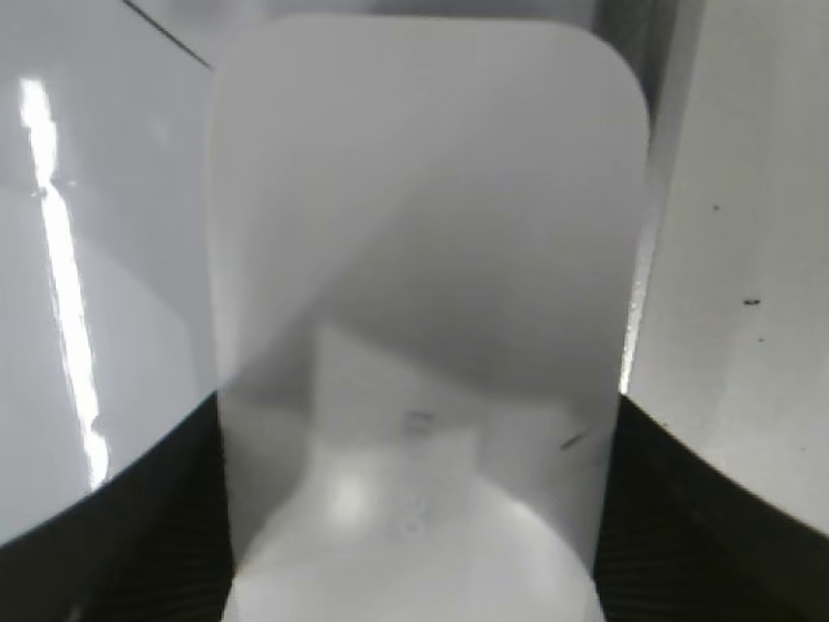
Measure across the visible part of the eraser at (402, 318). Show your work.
Actual span ≈ 6.1 cm
Edges: (214, 318), (626, 318)
Span in the image = 626 - 214 = 412 px
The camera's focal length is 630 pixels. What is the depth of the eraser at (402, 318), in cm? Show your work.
Depth = focal length · actual span / span in the image = 630 · 6.1 / 412 = 9.3 cm
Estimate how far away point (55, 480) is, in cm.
16.8
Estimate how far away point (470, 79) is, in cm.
8.4
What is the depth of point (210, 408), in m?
0.103
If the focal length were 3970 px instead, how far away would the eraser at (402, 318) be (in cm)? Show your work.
Depth = focal length · actual span / span in the image = 3970 · 6.1 / 412 = 58.8 cm
